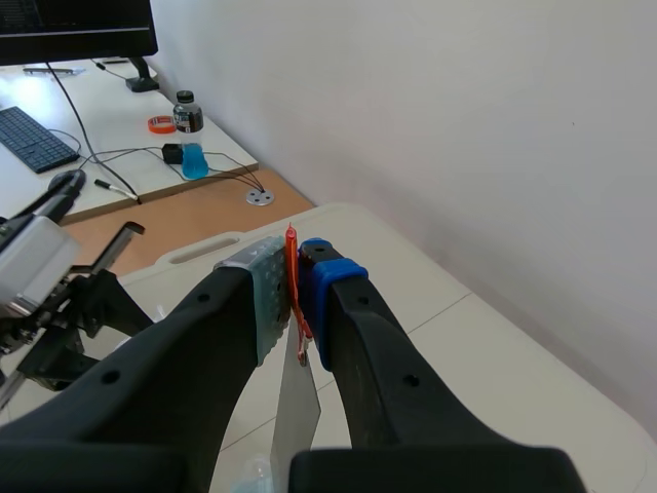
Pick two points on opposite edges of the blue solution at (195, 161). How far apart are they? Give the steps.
Actual size ≈ 9.0 cm
Edge pixels: (195, 144), (195, 178)
Size in the image = 178 − 144 = 34 px
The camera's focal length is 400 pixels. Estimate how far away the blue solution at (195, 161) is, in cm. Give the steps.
Depth = focal length × actual size ÷ size in the image = 400 × 9.0 ÷ 34 = 105.9 cm
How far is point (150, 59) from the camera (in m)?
1.64
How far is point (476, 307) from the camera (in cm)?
54.3
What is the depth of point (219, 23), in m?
1.11
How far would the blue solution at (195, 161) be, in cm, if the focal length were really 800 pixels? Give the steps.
Depth = focal length × actual size ÷ size in the image = 800 × 9.0 ÷ 34 = 211.8 cm
